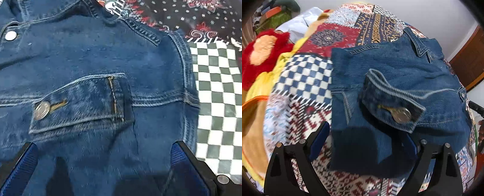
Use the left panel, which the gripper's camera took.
Operator: which is nearer, pixel x=229, y=68 or pixel x=180, y=148
Robot: pixel x=180, y=148
Operator: Estimate the true distance between pixel x=160, y=7 and the patchwork quilt at x=231, y=78. (Unit: m)
Robot: 0.166
Operator: In terms of depth, which comes first from the camera: pixel x=160, y=7 or the patchwork quilt at x=231, y=78?
Robot: patchwork quilt at x=231, y=78
Operator: What distance separates pixel x=56, y=184 from the camera, in m?
Robot: 0.137
Operator: Range to pixel x=162, y=81, in m?
Robot: 0.170
Operator: Report the point-to-point distance between pixel x=162, y=81 and pixel x=180, y=148. (Unit: m)
Robot: 0.083
